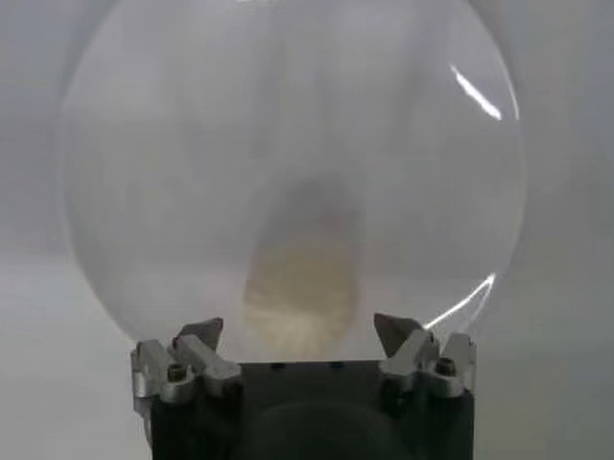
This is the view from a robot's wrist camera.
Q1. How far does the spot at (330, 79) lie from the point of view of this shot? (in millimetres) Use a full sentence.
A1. Along the camera's viewing axis, the spot at (330, 79) is 295 mm out.

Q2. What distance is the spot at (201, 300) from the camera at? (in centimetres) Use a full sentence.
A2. In camera coordinates, the spot at (201, 300) has a depth of 29.3 cm.

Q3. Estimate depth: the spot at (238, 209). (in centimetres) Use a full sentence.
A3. From the viewpoint of this photo, the spot at (238, 209) is 29.3 cm away.

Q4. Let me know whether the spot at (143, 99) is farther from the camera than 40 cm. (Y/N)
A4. N

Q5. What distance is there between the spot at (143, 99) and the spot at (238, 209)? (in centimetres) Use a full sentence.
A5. Measured in 3D, the distance from the spot at (143, 99) to the spot at (238, 209) is 9.7 cm.

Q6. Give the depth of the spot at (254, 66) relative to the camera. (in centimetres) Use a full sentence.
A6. The spot at (254, 66) sits 28.5 cm from the camera.

